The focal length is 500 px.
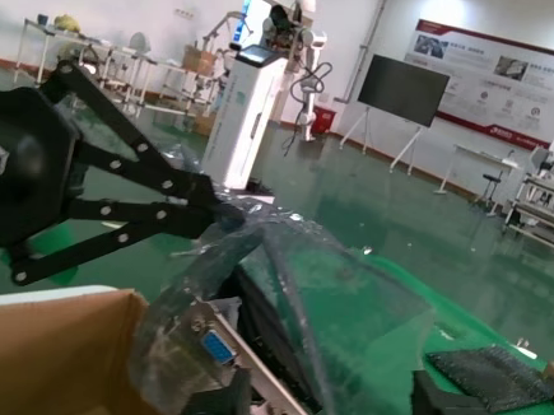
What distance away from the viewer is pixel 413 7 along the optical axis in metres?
8.017

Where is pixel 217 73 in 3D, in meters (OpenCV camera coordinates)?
(-0.756, -1.712, 6.375)

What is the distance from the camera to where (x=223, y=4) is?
704.6 cm

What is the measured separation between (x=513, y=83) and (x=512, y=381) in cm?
728.6

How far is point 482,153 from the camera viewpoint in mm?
7147

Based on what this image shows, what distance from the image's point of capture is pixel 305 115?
3.311 m

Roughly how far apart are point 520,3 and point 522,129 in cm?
193.6

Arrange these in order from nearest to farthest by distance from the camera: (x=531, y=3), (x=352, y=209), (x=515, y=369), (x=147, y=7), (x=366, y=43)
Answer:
(x=515, y=369), (x=352, y=209), (x=147, y=7), (x=531, y=3), (x=366, y=43)

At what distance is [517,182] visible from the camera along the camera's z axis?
7.040m

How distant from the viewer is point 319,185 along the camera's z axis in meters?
5.488

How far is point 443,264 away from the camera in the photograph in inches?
173.67

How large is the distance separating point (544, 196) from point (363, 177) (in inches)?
100.51

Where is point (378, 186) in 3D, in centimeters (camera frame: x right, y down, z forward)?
(131.7, -27.2, 638.6)

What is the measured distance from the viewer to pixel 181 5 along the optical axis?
21.889ft

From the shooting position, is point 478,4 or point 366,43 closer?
point 478,4

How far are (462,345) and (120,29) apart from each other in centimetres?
622.9

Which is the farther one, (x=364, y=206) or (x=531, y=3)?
(x=531, y=3)

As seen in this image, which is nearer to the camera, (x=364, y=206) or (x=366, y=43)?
(x=364, y=206)

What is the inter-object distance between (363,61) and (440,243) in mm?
4794

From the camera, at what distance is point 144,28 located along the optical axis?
21.247 feet

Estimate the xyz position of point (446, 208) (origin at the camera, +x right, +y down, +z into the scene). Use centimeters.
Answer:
(225.7, 0.9, 653.2)

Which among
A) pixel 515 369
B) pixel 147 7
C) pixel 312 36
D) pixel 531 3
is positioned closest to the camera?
pixel 515 369

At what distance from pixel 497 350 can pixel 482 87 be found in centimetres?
720.2
